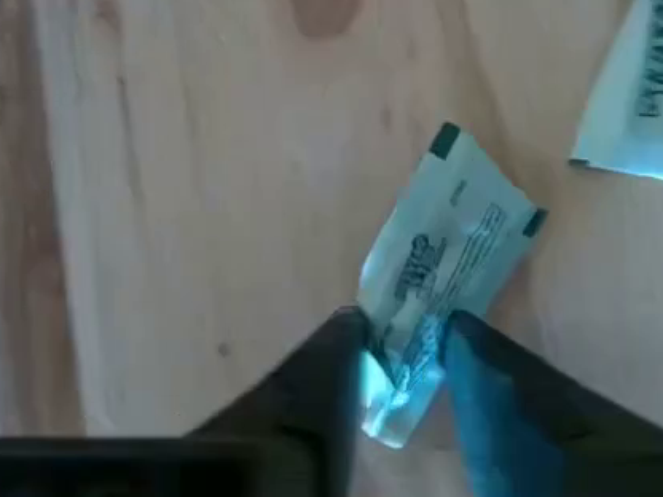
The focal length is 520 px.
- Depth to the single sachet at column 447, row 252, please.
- 10.2 centimetres
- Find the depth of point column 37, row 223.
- 11.5 centimetres
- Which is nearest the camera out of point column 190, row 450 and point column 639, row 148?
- point column 190, row 450
